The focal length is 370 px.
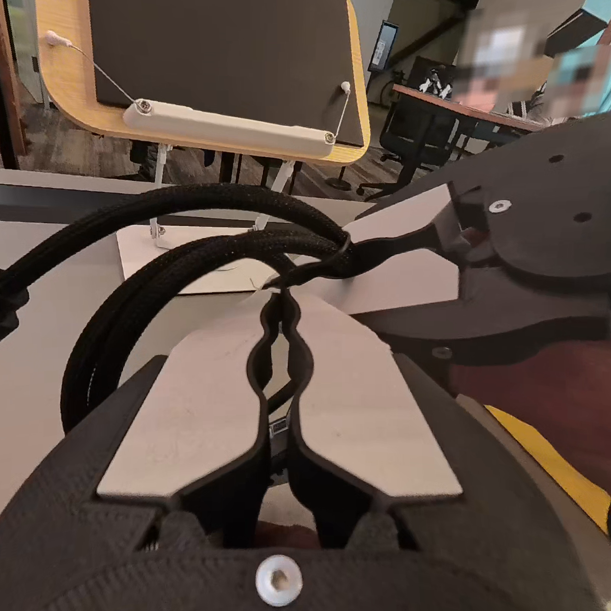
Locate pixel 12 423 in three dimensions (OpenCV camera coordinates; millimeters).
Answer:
(-207, 83, 244)

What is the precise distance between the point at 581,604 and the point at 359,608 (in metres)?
0.031

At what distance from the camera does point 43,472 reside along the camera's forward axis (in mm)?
62

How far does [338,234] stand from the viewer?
13.5 centimetres

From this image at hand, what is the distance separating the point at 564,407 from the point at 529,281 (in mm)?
41

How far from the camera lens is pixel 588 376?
0.110m

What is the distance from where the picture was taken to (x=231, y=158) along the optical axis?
2095 mm

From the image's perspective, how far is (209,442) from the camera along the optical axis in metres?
0.070

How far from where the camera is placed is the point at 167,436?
70mm

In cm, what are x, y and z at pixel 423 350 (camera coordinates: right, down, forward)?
(3.4, 1.4, 11.2)

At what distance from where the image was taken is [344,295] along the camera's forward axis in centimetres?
13.5

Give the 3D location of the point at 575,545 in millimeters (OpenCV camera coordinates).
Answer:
(202, 181, 287)

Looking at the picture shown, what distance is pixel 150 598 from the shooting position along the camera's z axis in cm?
4.4

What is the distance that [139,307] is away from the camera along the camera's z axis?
98 mm
